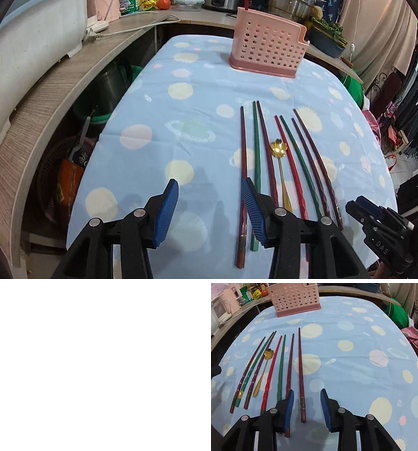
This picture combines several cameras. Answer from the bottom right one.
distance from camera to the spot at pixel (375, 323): 9.7 in
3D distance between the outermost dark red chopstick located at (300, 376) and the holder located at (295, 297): 11.7 in
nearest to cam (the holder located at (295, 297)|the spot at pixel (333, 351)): The spot at pixel (333, 351)
